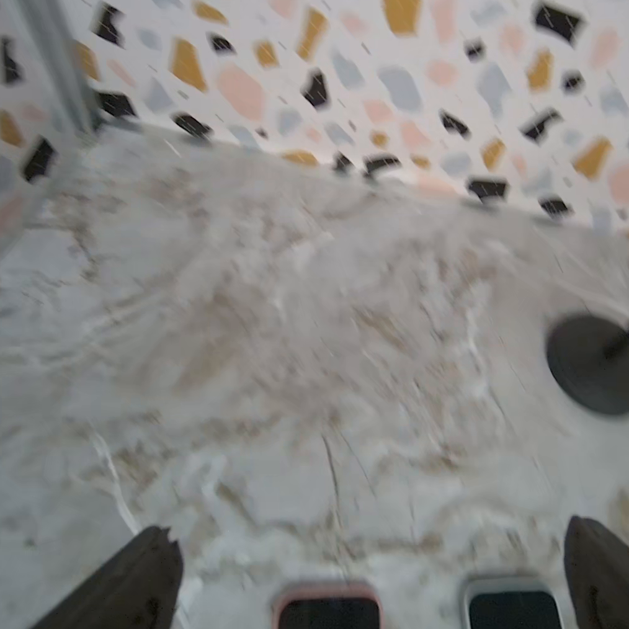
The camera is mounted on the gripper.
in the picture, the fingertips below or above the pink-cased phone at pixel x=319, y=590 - above
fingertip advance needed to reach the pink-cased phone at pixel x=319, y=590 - 118 mm
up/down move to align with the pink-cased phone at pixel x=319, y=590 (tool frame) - 215 mm down
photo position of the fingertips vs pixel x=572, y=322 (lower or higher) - lower
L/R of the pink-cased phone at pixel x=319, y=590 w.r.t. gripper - left
